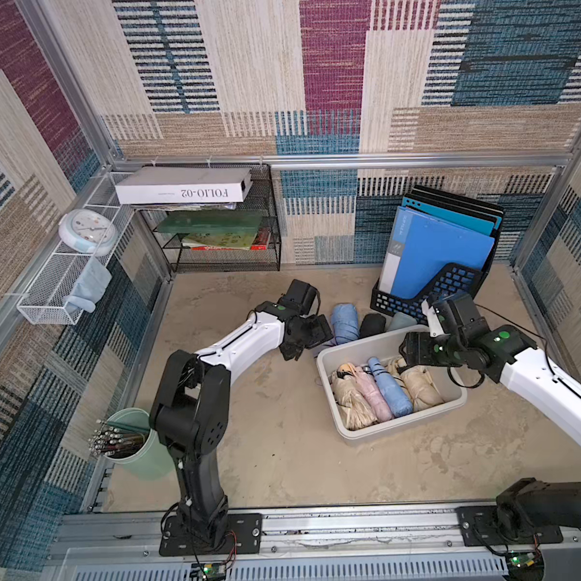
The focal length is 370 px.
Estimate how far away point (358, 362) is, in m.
0.93
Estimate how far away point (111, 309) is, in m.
0.96
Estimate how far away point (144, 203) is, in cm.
80.9
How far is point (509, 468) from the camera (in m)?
0.83
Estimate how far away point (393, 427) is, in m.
0.76
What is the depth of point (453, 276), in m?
0.88
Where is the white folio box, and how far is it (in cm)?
(145, 184), 81.1 cm
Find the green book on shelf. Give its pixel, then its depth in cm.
(174, 221), 99.4 cm
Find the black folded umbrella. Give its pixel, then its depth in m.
(373, 323), 1.063 m
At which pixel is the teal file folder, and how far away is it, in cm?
(484, 222), 89.7 cm
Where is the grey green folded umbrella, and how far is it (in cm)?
(399, 320), 105.1 cm
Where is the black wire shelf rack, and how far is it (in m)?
(242, 236), 1.038 m
